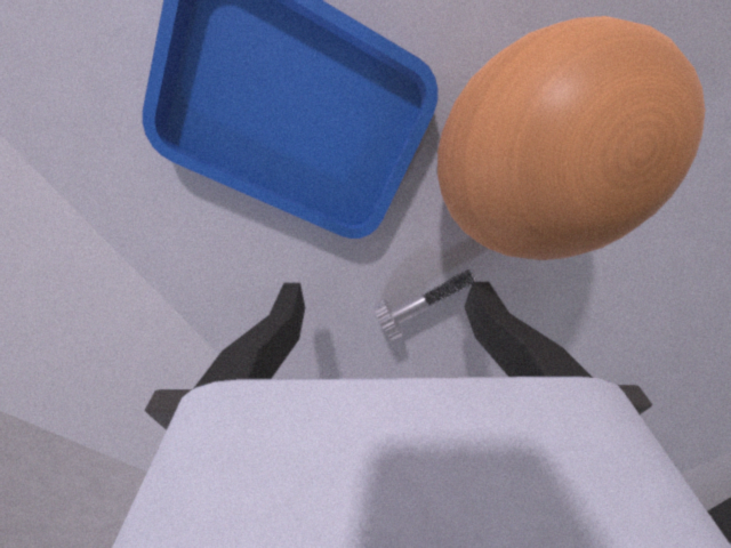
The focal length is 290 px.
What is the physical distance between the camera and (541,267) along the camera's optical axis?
0.143m

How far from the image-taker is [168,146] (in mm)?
107

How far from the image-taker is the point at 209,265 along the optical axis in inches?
5.28

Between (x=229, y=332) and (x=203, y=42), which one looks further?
(x=229, y=332)

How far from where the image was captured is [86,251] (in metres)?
0.129

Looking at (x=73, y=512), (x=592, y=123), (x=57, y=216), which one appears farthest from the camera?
(x=73, y=512)

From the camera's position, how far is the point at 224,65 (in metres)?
0.105

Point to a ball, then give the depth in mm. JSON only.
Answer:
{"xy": [570, 138], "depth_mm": 63}

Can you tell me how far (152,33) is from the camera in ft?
0.340

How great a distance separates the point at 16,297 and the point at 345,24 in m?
0.185

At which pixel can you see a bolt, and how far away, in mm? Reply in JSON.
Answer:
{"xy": [419, 304], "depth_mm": 132}

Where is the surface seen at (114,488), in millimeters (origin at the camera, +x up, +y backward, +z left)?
(-885, -1202, 1035)

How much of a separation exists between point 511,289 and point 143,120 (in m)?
0.170

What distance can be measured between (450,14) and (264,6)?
6.6 centimetres

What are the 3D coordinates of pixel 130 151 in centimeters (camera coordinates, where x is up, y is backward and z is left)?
(4.9, -11.6, 9.4)

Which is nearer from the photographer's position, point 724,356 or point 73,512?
point 724,356

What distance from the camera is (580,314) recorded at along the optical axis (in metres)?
0.154

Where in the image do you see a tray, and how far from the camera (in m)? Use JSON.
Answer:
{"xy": [288, 106], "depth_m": 0.111}

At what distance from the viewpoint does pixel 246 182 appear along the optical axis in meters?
0.113

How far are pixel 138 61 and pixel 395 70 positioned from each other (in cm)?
9.4
